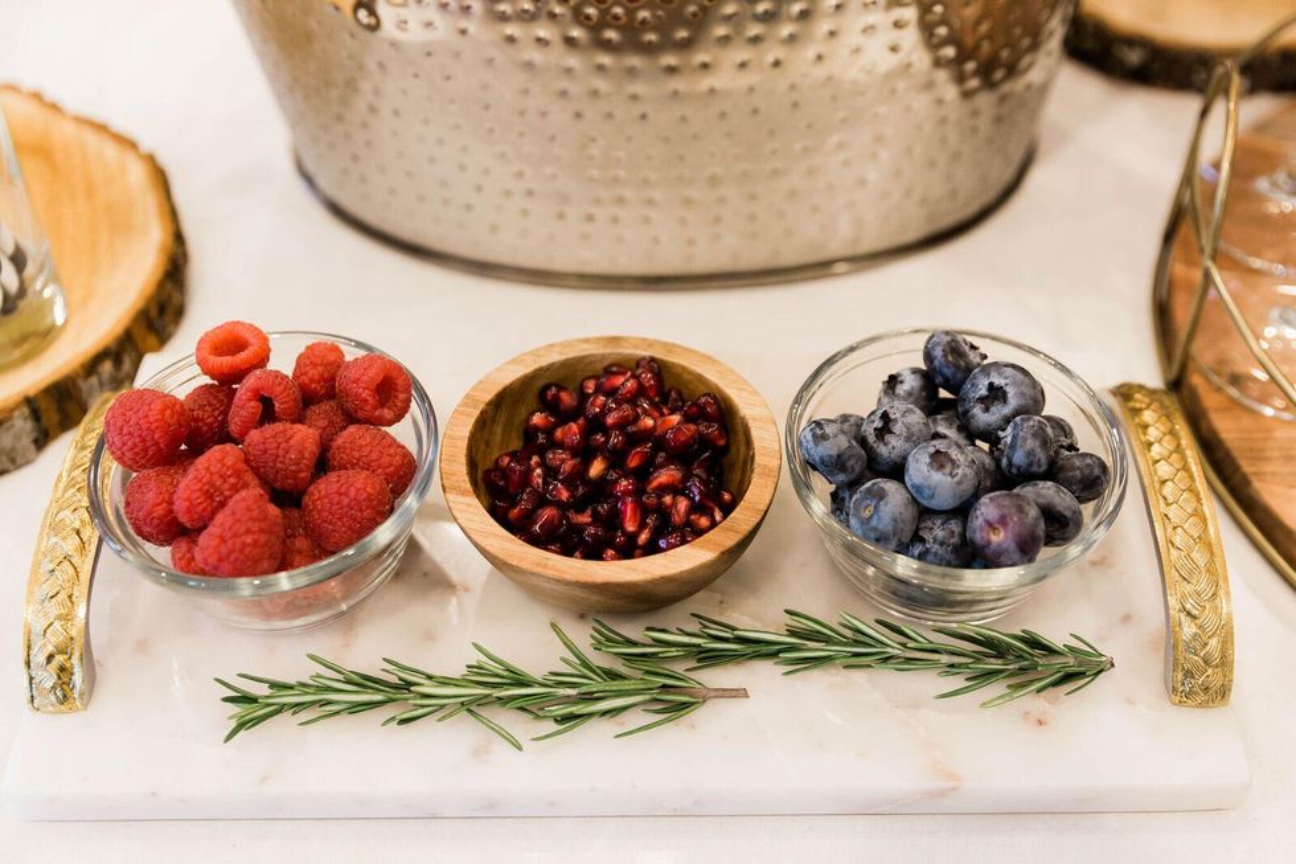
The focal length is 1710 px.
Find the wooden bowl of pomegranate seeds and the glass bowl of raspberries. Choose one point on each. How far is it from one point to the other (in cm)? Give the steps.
Wooden bowl of pomegranate seeds: pixel (610, 471), depth ≈ 50.6 cm
Glass bowl of raspberries: pixel (267, 475), depth ≈ 48.2 cm
Gap in the image plane ≈ 9.6 cm
Depth gap = 50.6 − 48.2 = 2.4 cm
Total distance = √(gap in the image plane² + depth gap²) = √(9.6² + 2.4²) = 9.9 cm
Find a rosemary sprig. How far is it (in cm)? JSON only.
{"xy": [482, 692], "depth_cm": 48.1}
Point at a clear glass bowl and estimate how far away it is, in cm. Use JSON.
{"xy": [288, 585], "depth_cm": 47.2}
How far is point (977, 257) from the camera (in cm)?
66.9
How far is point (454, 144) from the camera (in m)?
0.607
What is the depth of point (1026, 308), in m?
0.647
